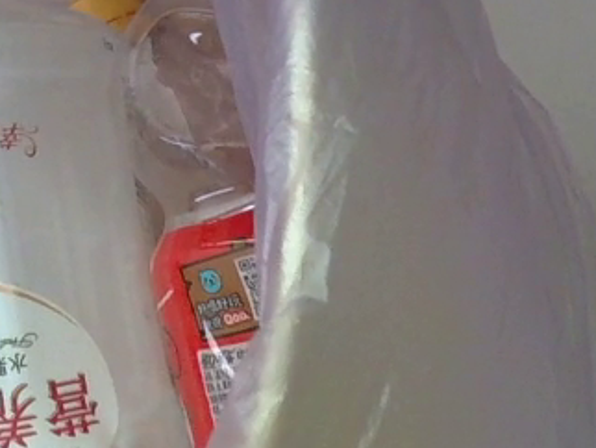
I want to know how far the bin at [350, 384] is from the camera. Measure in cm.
7.2 centimeters.
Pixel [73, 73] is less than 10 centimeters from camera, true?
No.
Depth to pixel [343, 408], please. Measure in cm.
7.1 centimeters.
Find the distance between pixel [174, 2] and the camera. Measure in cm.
17.2 centimeters.
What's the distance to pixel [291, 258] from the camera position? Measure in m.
0.073 meters.
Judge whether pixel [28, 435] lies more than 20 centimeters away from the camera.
No.
